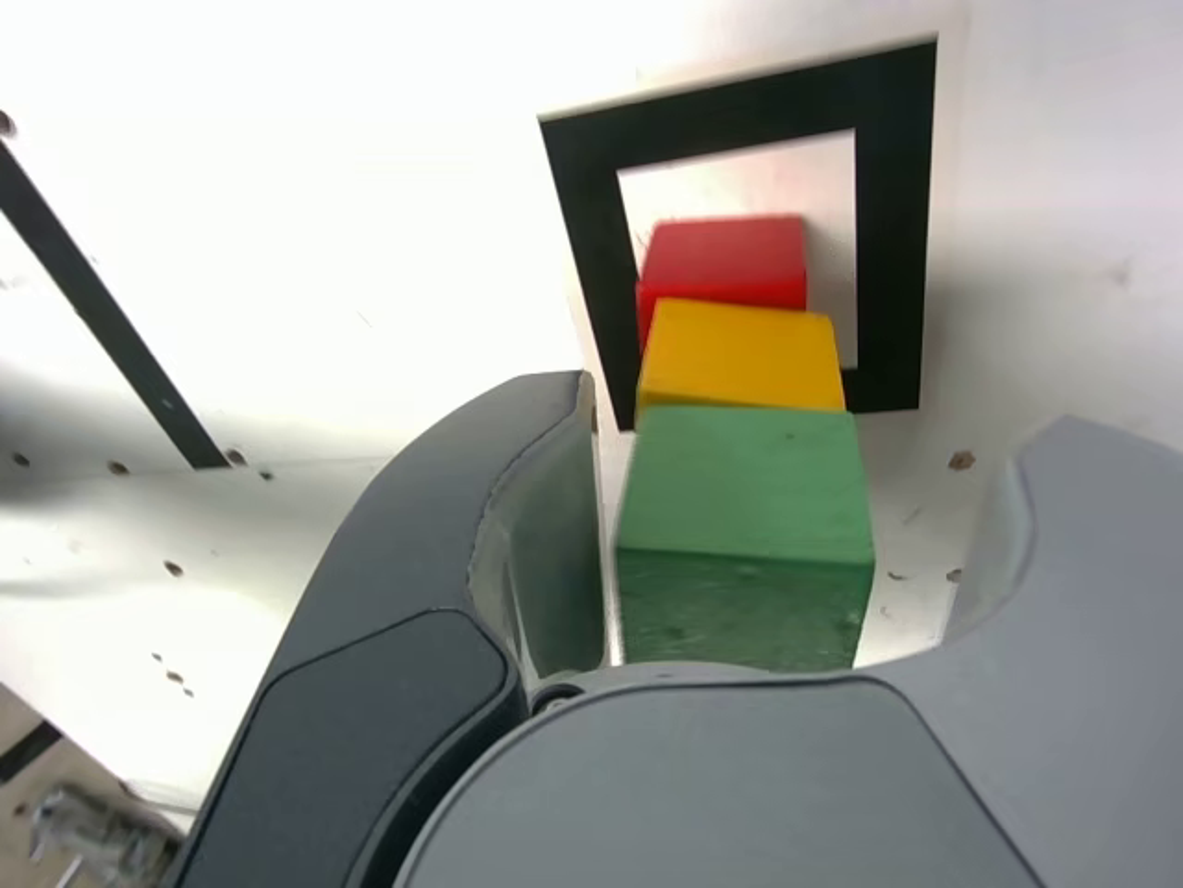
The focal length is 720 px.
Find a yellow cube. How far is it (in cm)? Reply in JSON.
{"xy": [712, 352], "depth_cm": 15.3}
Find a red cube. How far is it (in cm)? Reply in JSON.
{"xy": [745, 259], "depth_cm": 17.6}
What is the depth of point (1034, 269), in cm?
19.2
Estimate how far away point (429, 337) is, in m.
0.24
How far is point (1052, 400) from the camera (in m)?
0.21
